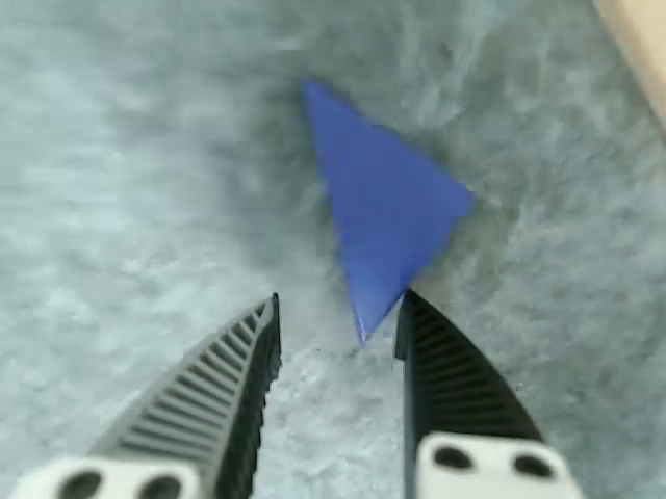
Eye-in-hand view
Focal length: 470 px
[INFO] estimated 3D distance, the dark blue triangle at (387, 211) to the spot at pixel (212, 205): 4 cm
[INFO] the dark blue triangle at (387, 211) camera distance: 12 cm
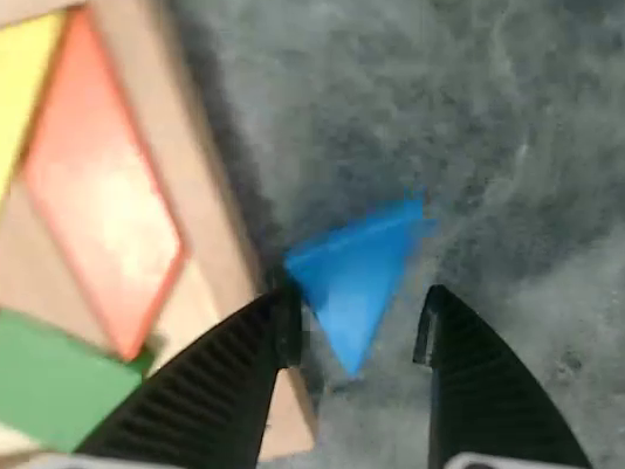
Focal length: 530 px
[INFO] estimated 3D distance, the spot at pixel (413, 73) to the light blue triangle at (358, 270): 4 cm
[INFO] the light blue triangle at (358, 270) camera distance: 11 cm
